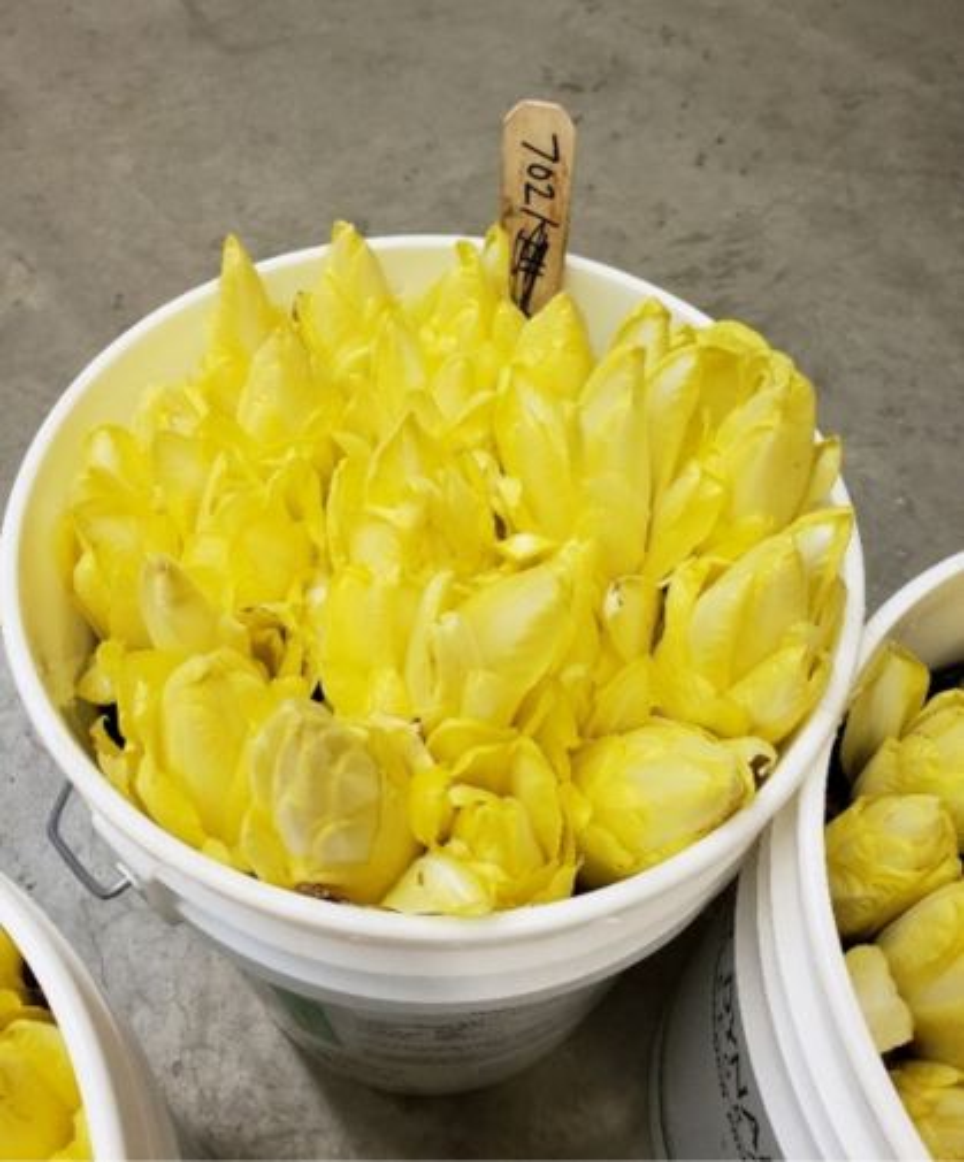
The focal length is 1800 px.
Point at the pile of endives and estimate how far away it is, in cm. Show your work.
Location: (456, 583)
Edges: (83, 610), (843, 555)
Span in pixels = sqrt((843 - 83)^2 + (610 - 555)^2) = 762 px
Real span ≈ 25.5 cm
Distance from the camera = focal length * real span / span in pixels = 1800 * 25.5 / 762 = 60.2 cm
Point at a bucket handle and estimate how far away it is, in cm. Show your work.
Location: (72, 857)
Edges: (54, 804), (106, 898)
Span in pixels = sqrt((106 - 54)^2 + (898 - 804)^2) = 107 px
Real span ≈ 4.0 cm
Distance from the camera = focal length * real span / span in pixels = 1800 * 4.0 / 107 = 67.3 cm
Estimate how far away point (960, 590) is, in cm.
66.8
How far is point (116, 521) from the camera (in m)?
0.62
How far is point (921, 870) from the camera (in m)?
0.62
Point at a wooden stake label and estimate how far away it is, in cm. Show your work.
Location: (537, 199)
Edges: (532, 314), (539, 102)
Span in pixels = sqrt((539 - 532)^2 + (314 - 102)^2) = 212 px
Real span ≈ 7.9 cm
Distance from the camera = focal length * real span / span in pixels = 1800 * 7.9 / 212 = 67.1 cm
